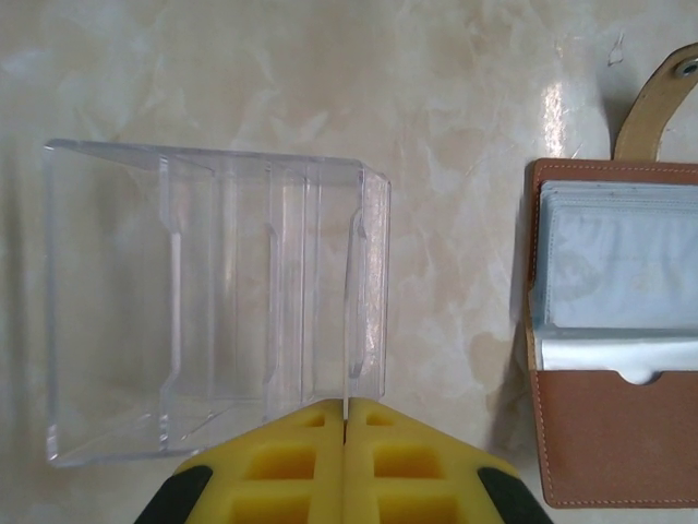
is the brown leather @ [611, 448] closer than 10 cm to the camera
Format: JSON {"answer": false}
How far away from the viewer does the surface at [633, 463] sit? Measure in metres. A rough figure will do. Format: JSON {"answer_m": 0.19}
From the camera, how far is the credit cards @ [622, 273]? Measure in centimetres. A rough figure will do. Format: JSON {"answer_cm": 19}
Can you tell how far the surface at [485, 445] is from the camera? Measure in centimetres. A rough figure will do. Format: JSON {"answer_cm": 21}
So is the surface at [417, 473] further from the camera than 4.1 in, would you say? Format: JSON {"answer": false}
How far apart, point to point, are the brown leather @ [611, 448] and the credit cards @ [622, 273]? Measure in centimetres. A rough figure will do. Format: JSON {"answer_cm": 8}
